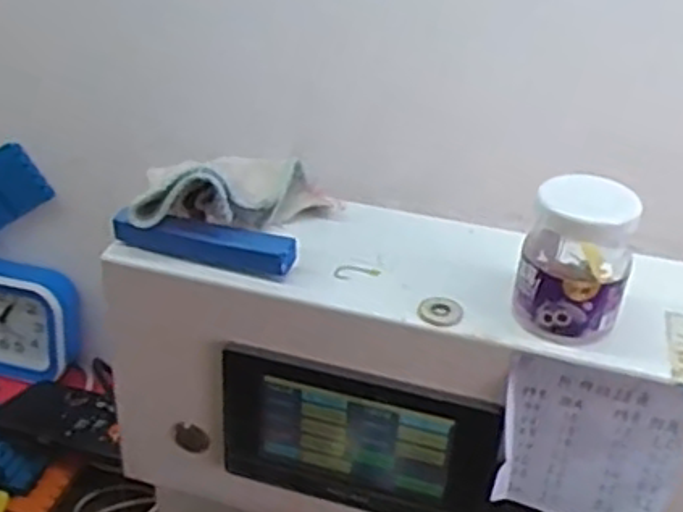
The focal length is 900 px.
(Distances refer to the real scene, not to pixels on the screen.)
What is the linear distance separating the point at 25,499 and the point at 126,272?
354 mm

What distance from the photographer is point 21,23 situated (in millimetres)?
1106

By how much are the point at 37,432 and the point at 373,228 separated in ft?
1.428

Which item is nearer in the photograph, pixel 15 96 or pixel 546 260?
pixel 546 260

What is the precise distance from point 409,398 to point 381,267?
0.064 m

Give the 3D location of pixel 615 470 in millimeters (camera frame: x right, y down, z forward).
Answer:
(120, 94, 399)

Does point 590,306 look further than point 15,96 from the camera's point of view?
No

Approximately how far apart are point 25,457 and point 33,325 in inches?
5.18

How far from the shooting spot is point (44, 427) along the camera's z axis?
0.766 meters

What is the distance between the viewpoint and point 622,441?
1.298 ft

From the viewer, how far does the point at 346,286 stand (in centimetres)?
42.7

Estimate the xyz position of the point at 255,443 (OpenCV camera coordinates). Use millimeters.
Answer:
(-45, 98, 464)

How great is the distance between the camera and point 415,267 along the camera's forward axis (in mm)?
436

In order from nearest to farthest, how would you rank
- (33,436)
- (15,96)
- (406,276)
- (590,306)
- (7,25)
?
(590,306) → (406,276) → (33,436) → (7,25) → (15,96)

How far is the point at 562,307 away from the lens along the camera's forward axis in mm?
385

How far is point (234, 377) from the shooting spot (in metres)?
0.448

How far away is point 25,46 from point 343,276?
0.873 metres

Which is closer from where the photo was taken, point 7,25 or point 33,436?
point 33,436

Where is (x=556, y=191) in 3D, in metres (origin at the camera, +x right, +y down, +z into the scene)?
(0.090, -0.027, 0.386)

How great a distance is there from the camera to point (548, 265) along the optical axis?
0.396 metres

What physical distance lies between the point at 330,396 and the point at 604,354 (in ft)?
0.422

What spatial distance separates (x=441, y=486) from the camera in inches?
17.52

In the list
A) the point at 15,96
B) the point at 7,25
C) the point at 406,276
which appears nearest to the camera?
the point at 406,276
